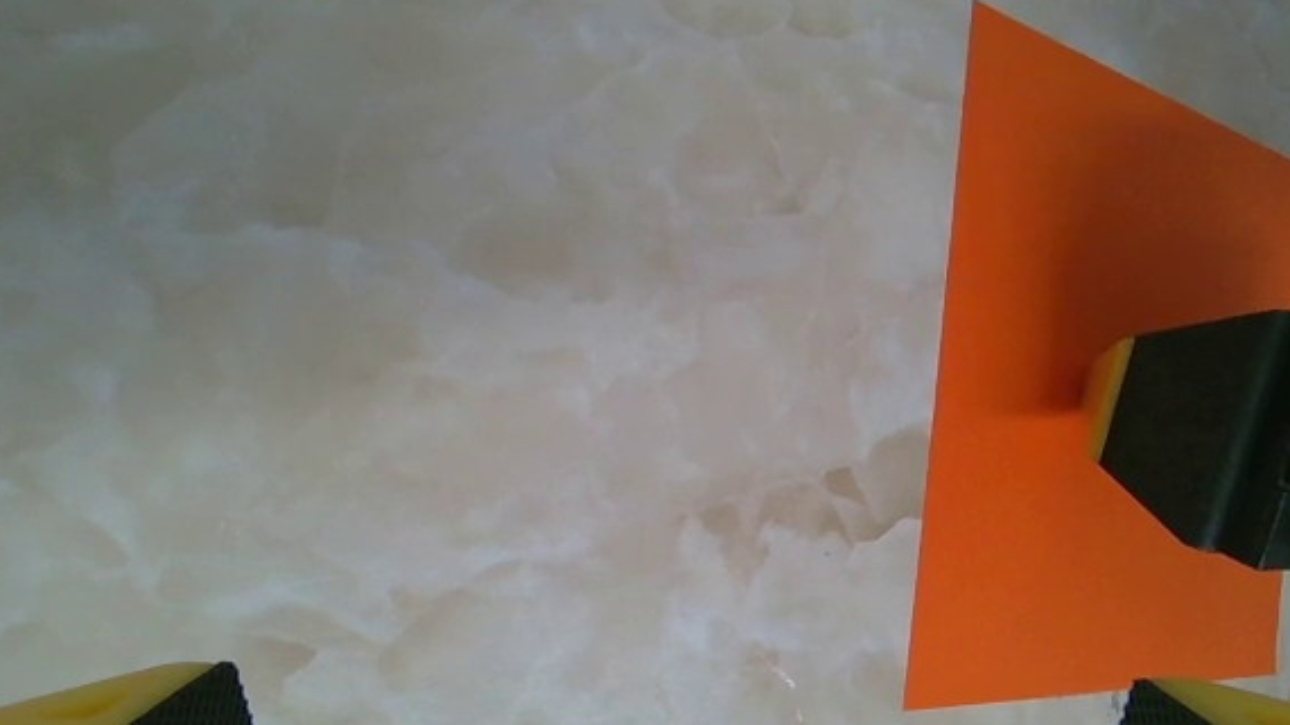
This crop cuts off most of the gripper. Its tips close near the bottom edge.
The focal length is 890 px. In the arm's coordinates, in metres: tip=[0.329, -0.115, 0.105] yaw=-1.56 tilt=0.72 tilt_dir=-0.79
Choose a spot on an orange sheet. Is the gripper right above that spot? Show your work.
Orange sheet: at (1114, 215)
Where the gripper would land: (427, 575)
Offset right in the image ≈ 0.213 m
Offset up in the image ≈ 0.096 m
Image right, in the arm's axes = (cos(yaw), sin(yaw)) = (cos(-1.56), sin(-1.56)) = (0.011, -1.000)
Image up, in the arm's axes = (-sin(yaw), cos(yaw)) = (1.000, 0.011)
Move = offset right × image right + offset up × image up = 0.213 × (0.011, -1.000) + 0.096 × (1.000, 0.011) = (0.098, -0.212) m
Target = tip + move = (0.329, -0.115) + (0.098, -0.212) = (0.427, -0.327) m
Distance to move = √(0.098² + (-0.212)²) = 0.234 m
Lined up (within 0.02 m)? 0.234 ≥ 0.02, so no
